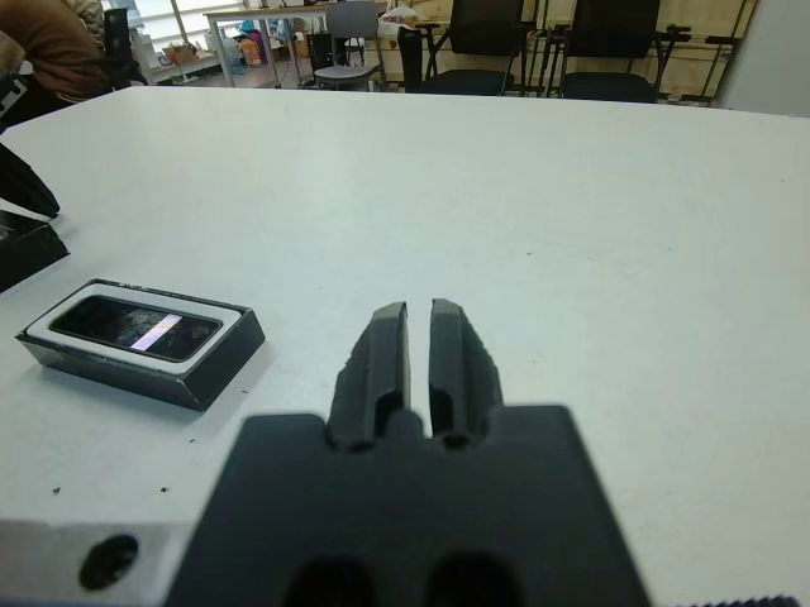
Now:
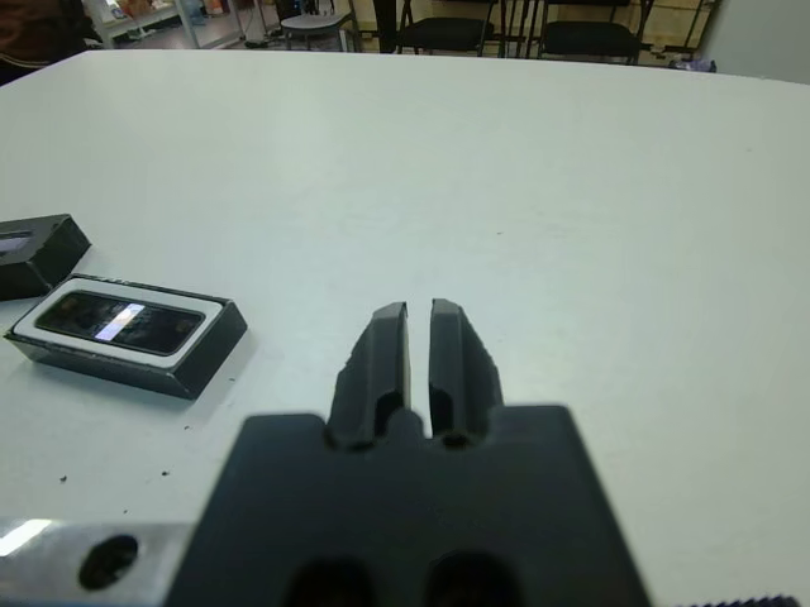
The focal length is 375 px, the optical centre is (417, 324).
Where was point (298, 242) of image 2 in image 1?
[320, 258]
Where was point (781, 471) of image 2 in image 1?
out of view
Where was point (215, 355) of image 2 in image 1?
[229, 365]
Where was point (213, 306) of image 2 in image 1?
[231, 314]
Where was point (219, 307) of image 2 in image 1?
[238, 316]
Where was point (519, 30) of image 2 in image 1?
[538, 81]
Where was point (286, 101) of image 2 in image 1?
[316, 134]
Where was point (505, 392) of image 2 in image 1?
hidden
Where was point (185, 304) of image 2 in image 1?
[203, 311]
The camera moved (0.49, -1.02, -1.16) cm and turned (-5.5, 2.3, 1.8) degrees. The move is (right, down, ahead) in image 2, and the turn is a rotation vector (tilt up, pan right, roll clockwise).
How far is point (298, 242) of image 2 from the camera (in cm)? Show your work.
Match in image 1: (320, 258)
Lens distortion: small
With the camera's turn undone = (320, 258) rotated by (5.5, -2.3, -1.8) degrees = (299, 223)
Disparity in y = 223 - 242 = -19 px
Pixels from centre = 223 - 324 = -101 px
Depth = (focal length * move down - pixels from centre * move ahead) / disparity = (375 * (-1.02) - (-101) * (-1.16)) / (-19) = (-382.5 - 117.16) / (-19) = -499.66 / (-19) = 26.3 cm
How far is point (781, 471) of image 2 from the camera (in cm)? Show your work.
Match in image 1: out of view, so can't triangulate
Depth: about 14.9 cm
